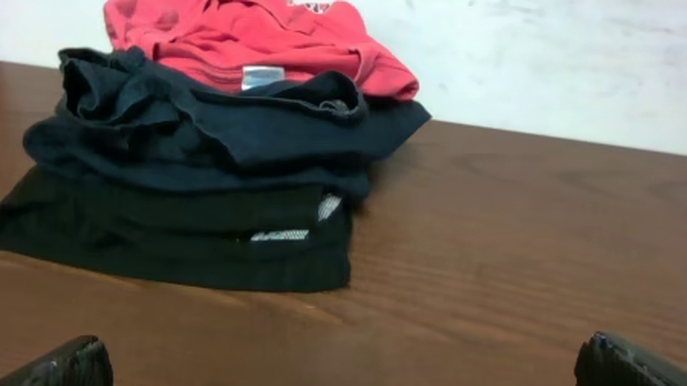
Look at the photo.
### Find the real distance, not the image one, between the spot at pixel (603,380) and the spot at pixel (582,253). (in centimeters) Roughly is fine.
36 cm

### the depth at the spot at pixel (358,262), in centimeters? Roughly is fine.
38 cm

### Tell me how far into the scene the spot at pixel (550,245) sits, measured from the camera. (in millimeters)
419 mm

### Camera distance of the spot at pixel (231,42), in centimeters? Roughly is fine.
40 cm

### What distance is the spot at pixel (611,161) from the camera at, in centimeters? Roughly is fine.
56 cm

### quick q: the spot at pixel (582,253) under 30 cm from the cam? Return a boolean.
False

